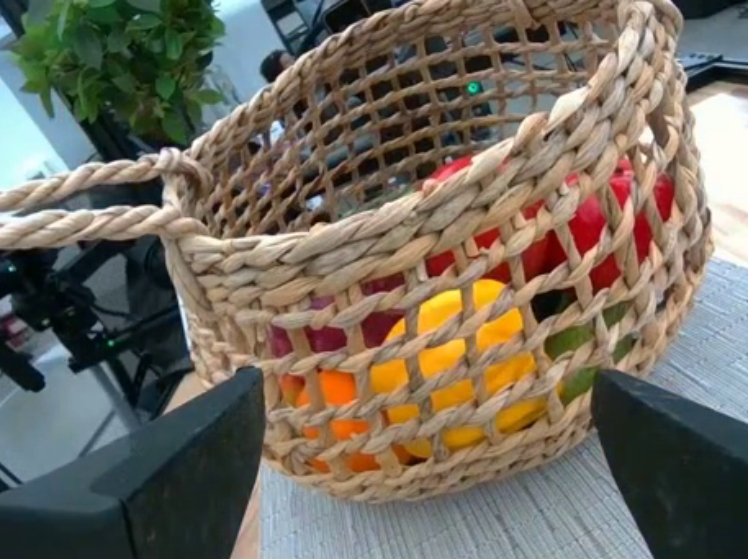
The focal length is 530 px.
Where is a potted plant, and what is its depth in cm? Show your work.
Pixel: (120, 51)
Edge pixels: (23, 72), (203, 72)
Apparent span = 203 - 23 = 180 px
Actual span ≈ 18.7 cm
Depth = focal length × actual span / apparent span = 530 × 18.7 / 180 = 55.1 cm
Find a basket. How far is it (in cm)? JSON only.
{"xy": [534, 84], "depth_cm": 36.8}
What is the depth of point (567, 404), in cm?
22.0
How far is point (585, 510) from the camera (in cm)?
24.7
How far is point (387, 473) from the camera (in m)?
0.219
